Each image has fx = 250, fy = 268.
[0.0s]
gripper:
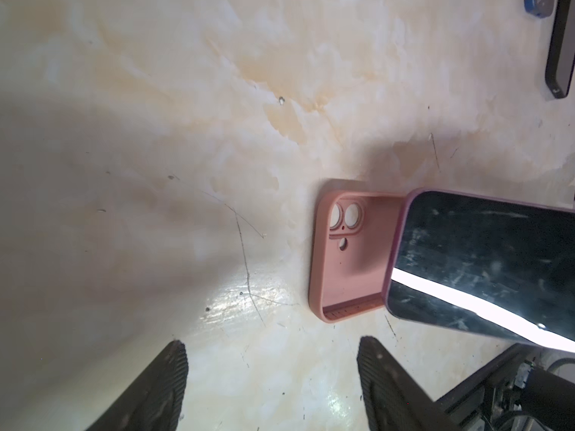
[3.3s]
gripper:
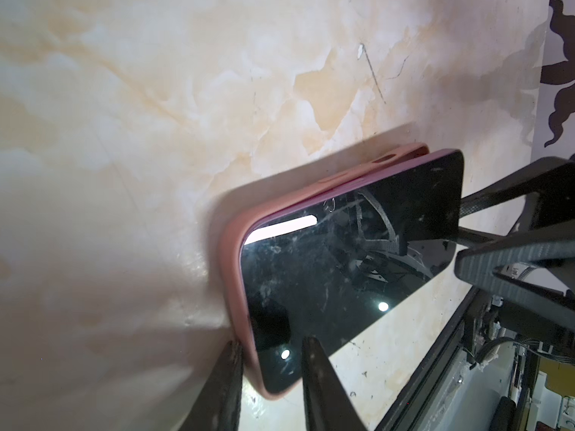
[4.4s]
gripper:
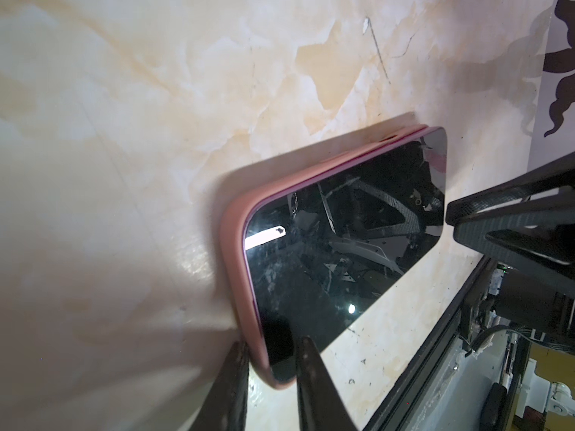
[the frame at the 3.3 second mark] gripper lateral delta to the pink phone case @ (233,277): Left 1.1 cm
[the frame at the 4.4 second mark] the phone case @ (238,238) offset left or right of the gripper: Left 0.9 cm
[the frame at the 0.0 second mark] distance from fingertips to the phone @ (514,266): 13.6 cm
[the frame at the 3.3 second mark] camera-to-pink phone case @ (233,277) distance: 8.2 cm
